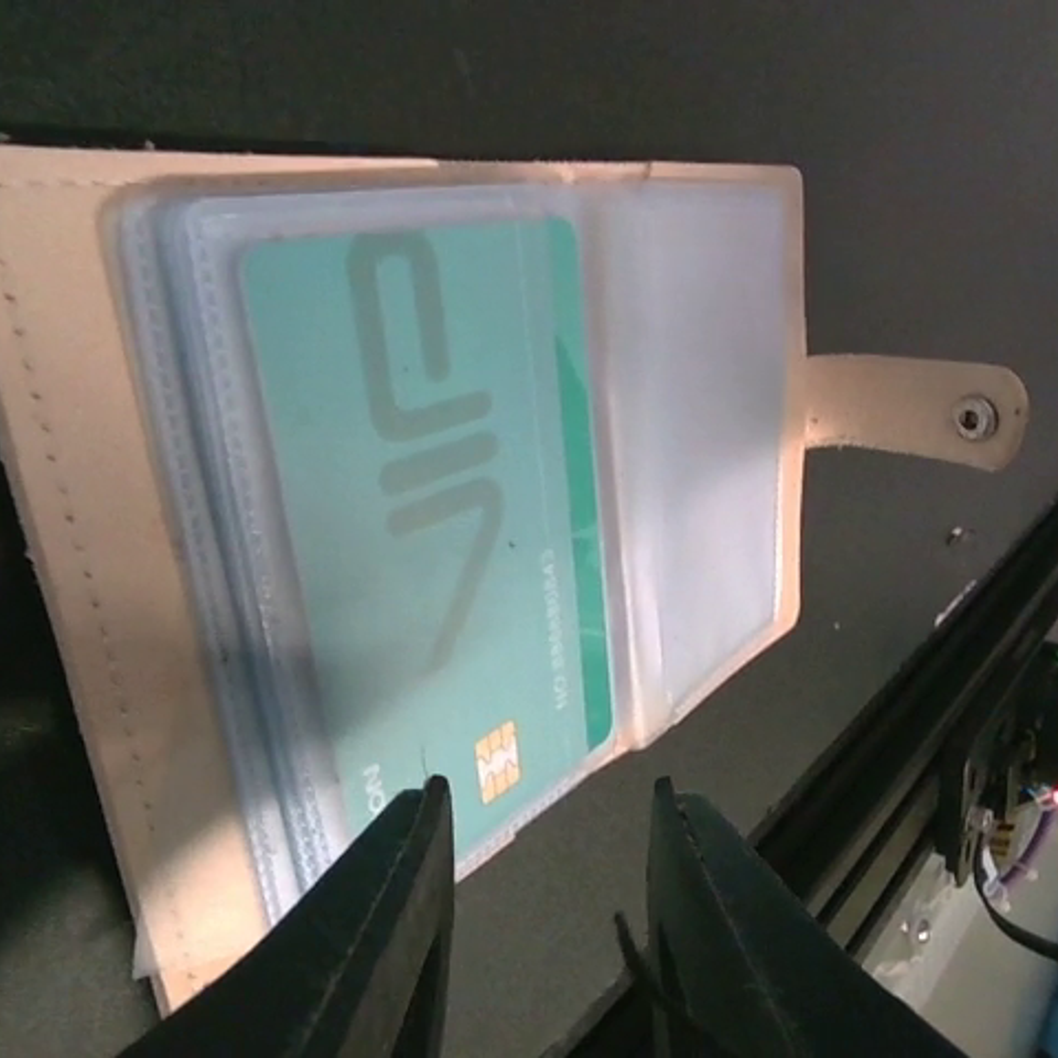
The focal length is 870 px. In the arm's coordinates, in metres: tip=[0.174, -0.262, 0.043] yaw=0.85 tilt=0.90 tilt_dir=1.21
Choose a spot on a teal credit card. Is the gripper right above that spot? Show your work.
Teal credit card: pixel (446, 508)
Where the gripper would land: (384, 759)
Offset right in the picture ≈ 0.011 m
Offset up in the picture ≈ 0.033 m
Picture right, in the arm's axes = (cos(yaw), sin(yaw)) = (cos(0.85), sin(0.85)) = (0.660, 0.751)
Picture up, in the arm's axes = (-sin(yaw), cos(yaw)) = (-0.751, 0.660)
Move = offset right · picture right + offset up · picture up = 0.011 · (0.660, 0.751) + 0.033 · (-0.751, 0.660) = (-0.018, 0.030) m
Target = tip + move = (0.174, -0.262) + (-0.018, 0.030) = (0.156, -0.232) m
Length of the move = √((-0.018)² + 0.030²) = 0.035 m
Lined up (within 0.02 m)? 0.035 ≥ 0.02, so no
